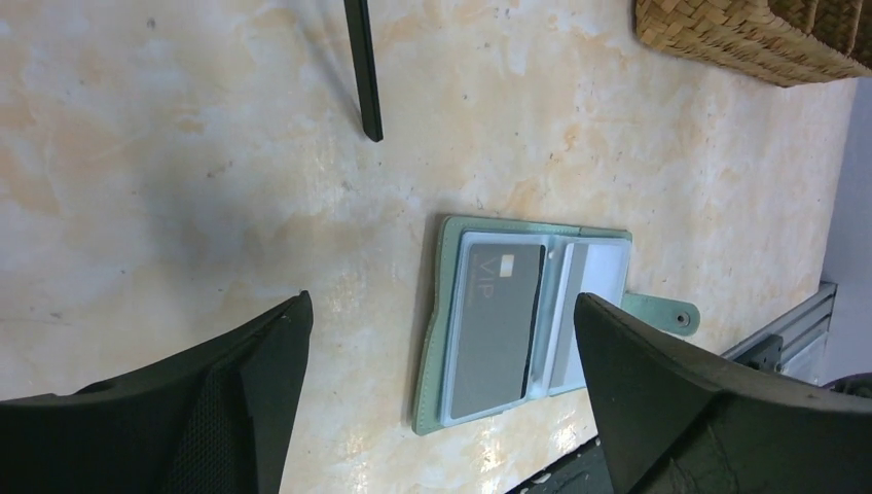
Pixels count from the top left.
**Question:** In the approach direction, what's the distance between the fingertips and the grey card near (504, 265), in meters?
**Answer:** 0.052 m.

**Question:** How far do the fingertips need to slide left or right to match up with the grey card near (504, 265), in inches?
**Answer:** Right 1.2 in.

